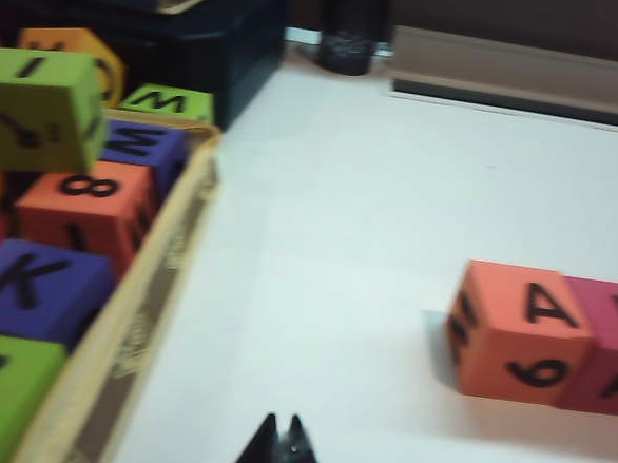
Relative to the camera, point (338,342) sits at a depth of 10.7 inches.
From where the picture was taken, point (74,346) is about 8.1 inches away.
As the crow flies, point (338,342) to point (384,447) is 2.6 inches.
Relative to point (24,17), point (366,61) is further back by 9.7 inches.
